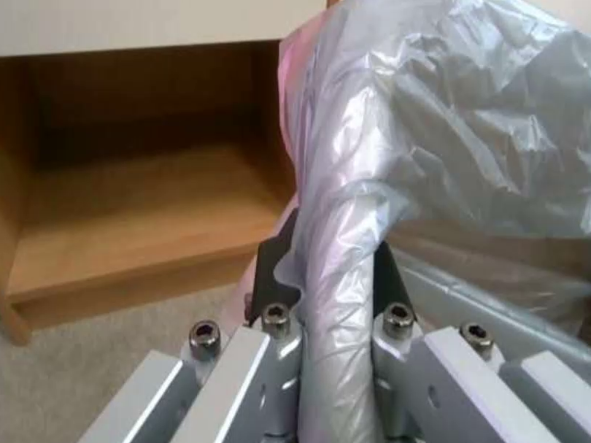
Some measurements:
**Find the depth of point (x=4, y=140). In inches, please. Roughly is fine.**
17 in

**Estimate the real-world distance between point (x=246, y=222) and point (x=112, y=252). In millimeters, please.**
178 mm

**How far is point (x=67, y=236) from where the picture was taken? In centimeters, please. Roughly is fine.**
46 cm

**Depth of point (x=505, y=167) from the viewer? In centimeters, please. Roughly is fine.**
13 cm

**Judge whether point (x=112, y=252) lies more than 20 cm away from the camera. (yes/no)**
yes

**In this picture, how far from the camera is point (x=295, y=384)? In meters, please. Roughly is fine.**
0.10 m

